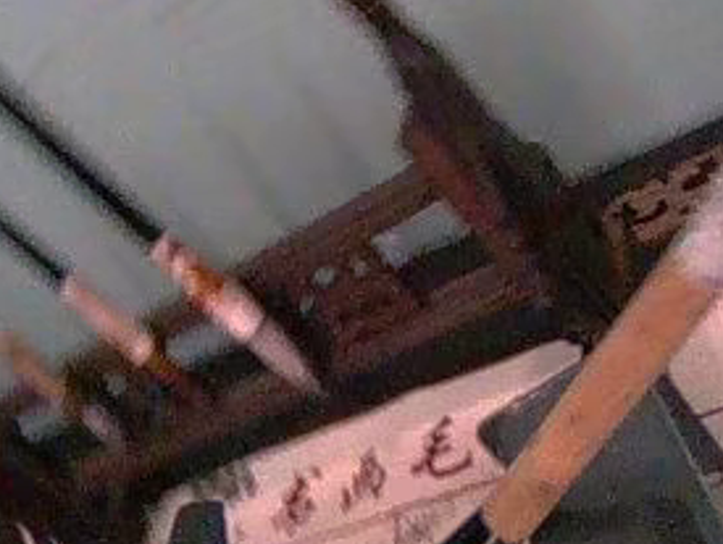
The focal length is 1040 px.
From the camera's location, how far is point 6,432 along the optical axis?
415mm

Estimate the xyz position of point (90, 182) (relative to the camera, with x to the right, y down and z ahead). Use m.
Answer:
(-0.081, -0.027, 0.311)

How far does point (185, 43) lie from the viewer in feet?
1.406

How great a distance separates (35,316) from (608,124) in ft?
1.064

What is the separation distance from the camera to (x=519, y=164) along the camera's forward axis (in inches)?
11.80

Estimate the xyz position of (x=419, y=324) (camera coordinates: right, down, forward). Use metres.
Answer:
(0.019, 0.017, 0.345)

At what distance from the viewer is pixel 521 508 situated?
0.236 metres

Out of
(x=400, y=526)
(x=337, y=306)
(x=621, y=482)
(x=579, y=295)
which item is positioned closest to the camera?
(x=621, y=482)

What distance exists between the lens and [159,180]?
48.5 centimetres

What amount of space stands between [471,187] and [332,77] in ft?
0.486

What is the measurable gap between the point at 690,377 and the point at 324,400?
0.567 ft

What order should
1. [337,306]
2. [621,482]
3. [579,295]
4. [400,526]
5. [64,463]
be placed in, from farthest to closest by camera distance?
[64,463]
[400,526]
[337,306]
[579,295]
[621,482]

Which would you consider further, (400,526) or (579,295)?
(400,526)

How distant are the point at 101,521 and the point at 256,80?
0.652 ft

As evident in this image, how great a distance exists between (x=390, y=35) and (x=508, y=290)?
9.6 cm

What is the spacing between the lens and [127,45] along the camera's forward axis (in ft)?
1.423

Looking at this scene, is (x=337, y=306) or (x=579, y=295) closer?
(x=579, y=295)

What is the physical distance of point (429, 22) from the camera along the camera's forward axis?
0.406 metres

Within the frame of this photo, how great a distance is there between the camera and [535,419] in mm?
270

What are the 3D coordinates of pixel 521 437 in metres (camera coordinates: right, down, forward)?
(0.042, 0.042, 0.269)

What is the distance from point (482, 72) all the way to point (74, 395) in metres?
0.202

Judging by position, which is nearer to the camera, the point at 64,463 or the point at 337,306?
the point at 337,306

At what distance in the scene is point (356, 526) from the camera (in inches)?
15.38
